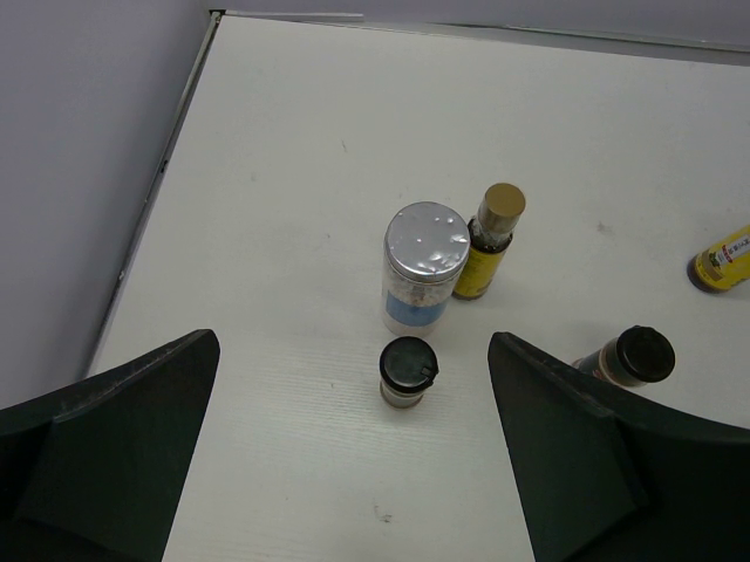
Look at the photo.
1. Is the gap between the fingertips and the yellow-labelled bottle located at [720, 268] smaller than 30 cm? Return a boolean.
false
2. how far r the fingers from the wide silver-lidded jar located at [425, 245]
about 6.4 in
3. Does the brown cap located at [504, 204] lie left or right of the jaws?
right
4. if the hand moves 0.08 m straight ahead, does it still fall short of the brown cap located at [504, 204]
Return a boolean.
true
